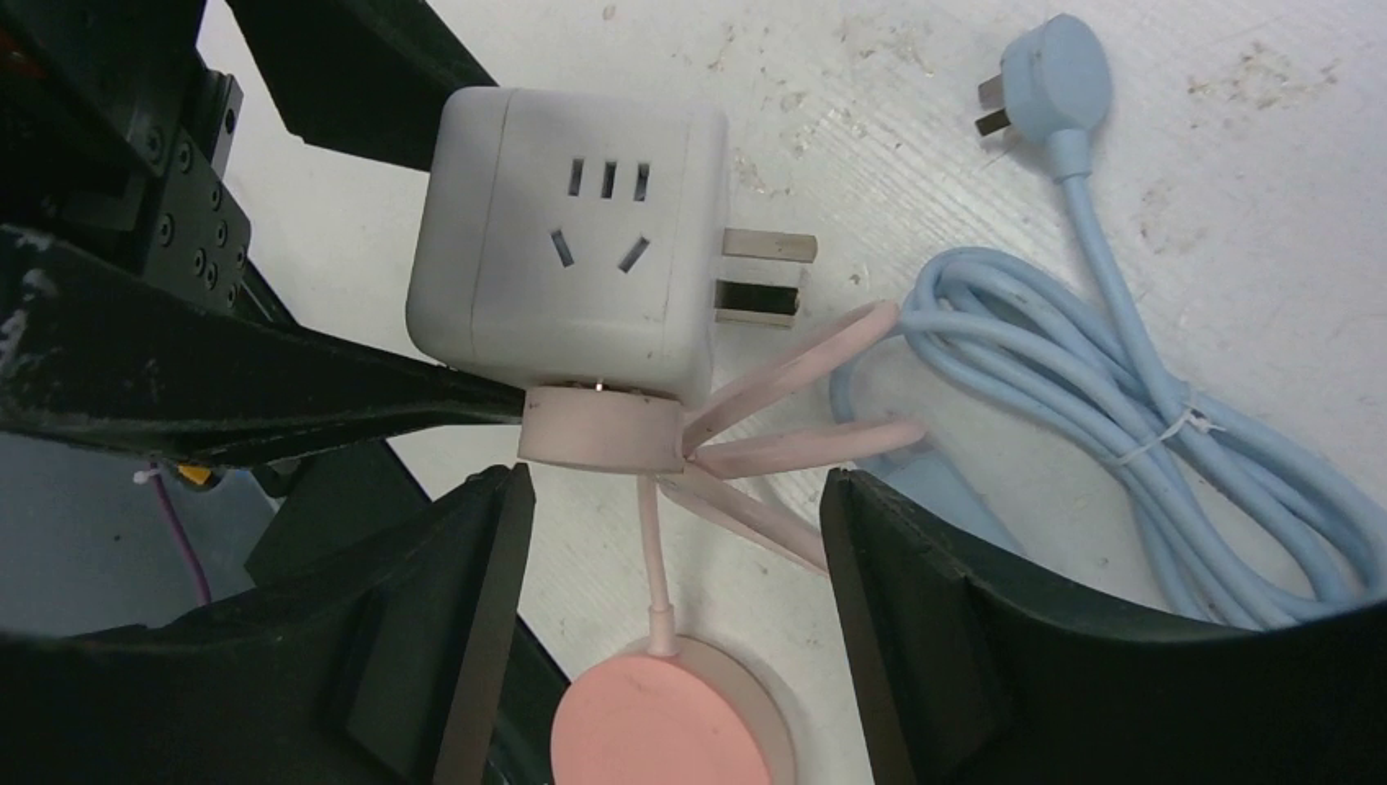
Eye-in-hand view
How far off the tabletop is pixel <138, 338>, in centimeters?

22.3

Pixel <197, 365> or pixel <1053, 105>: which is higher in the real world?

pixel <197, 365>

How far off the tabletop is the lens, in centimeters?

27.7

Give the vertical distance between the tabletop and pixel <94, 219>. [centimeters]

20.8

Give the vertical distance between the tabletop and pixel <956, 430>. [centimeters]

0.0

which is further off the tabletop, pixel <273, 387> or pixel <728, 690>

pixel <273, 387>

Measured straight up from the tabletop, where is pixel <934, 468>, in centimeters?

2.5

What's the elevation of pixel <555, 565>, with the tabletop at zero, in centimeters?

0.0

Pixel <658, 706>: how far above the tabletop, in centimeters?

2.6

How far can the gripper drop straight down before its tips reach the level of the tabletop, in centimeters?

14.3

